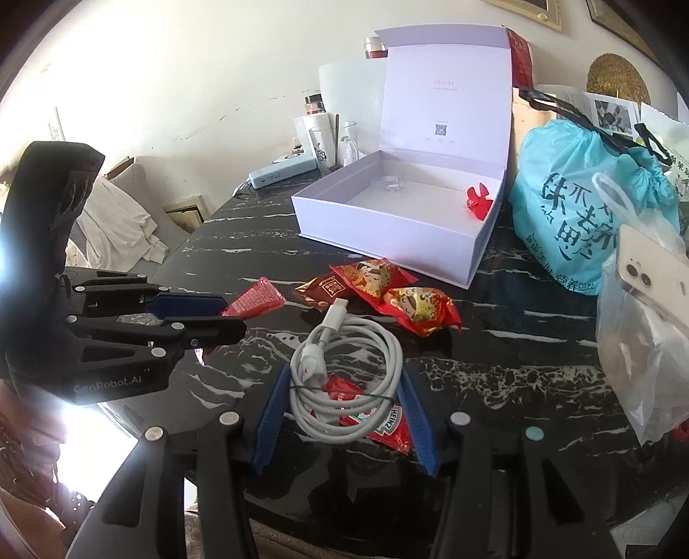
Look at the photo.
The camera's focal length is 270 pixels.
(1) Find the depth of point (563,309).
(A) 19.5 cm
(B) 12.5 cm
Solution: (A) 19.5 cm
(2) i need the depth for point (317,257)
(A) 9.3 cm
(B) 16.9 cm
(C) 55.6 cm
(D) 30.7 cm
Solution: (D) 30.7 cm
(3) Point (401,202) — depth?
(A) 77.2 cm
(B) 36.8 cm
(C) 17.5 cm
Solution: (B) 36.8 cm
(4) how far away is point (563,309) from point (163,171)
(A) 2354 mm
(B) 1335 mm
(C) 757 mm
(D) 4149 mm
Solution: (B) 1335 mm
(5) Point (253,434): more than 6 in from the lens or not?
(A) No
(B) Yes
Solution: (A) No
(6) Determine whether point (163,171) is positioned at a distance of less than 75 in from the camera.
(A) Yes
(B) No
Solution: (A) Yes
